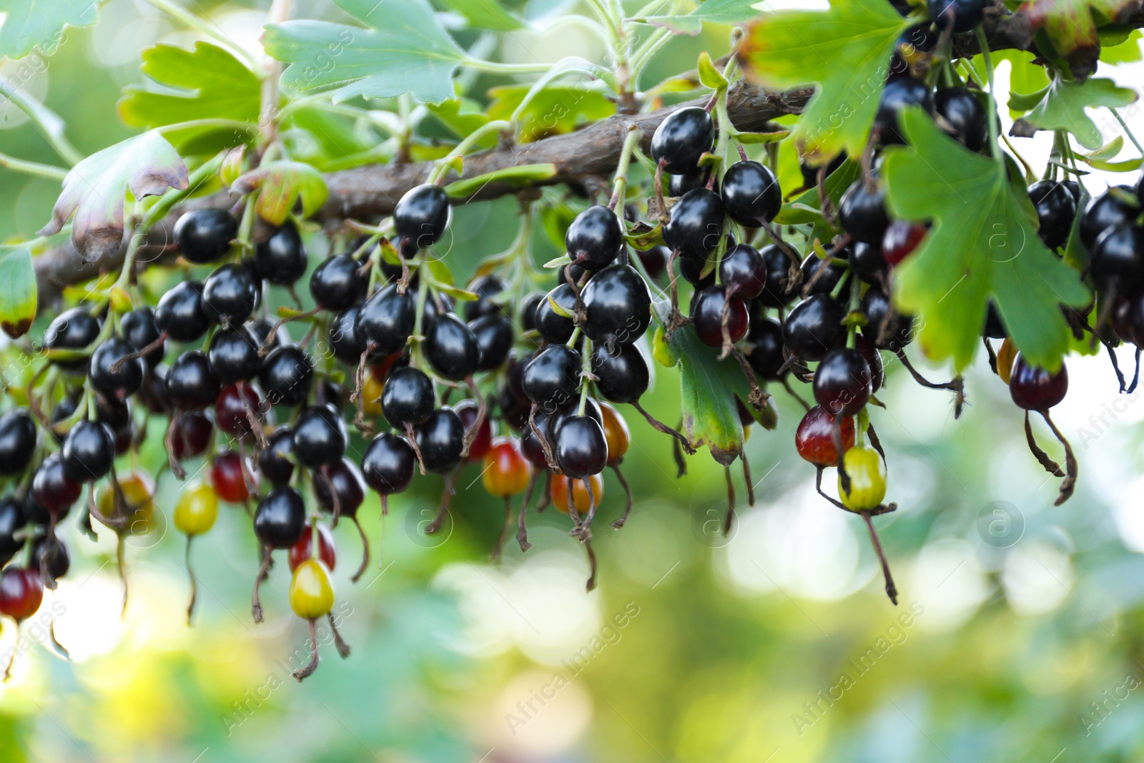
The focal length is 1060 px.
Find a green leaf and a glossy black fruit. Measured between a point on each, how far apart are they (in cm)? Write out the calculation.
Green leaf: pixel (975, 251), depth: about 13.4 cm
Glossy black fruit: pixel (617, 305), depth: about 14.9 cm
Gap in the image plane: about 4.5 cm
Depth gap = 14.9 - 13.4 = 1.5 cm
Straight-line distance = sqrt(gap in the image plane^2 + depth gap^2) = sqrt(4.5^2 + 1.5^2) = 4.7 cm
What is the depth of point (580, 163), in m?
0.187
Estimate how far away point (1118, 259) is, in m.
0.130
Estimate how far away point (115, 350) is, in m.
0.182
